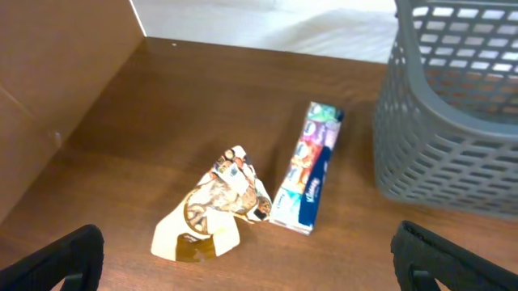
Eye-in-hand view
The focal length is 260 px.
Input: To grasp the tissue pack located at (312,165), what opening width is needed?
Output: 6.8 cm
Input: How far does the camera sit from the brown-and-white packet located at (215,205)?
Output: 45.0 cm
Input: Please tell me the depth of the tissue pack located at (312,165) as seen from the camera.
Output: 47.3 cm
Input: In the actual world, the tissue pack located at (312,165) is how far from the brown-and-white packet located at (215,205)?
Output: 18.4 cm
